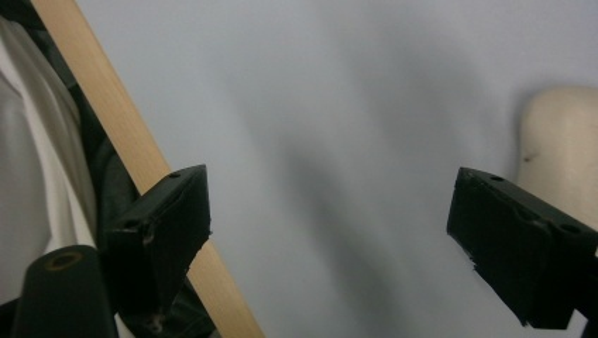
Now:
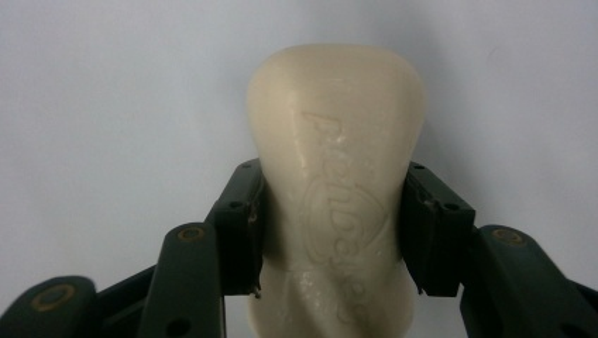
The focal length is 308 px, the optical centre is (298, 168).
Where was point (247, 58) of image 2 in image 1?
[465, 56]
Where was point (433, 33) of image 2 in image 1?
out of view
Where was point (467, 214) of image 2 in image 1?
on the gripper
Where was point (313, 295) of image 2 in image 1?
out of view
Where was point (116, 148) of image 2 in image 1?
[347, 140]
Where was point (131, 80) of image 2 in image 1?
[362, 80]
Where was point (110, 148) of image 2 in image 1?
[342, 140]
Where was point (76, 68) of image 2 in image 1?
[315, 72]
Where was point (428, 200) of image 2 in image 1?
on the gripper
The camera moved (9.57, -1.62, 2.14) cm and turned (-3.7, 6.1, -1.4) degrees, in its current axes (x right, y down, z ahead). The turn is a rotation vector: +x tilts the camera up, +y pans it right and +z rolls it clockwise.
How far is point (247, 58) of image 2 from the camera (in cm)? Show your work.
Same point in image 1: (465, 56)
Lens distortion: small
Without the rotation = (465, 56) rotated by (3.7, -6.1, 1.4) degrees = (431, 43)
Disparity in x = 431 - 247 = 184 px
Pixels from centre = 431 - 298 = 133 px
Depth = (focal length * move right - pixels from centre * move ahead) / disparity = (308 * 9.57 - 133 * 2.14) / 184 = (2947.56 - 284.62) / 184 = 2662.94 / 184 = 14.5 cm
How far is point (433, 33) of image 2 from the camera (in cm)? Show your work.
Same point in image 1: out of view, so can't triangulate
Depth by eye: about 14.5 cm
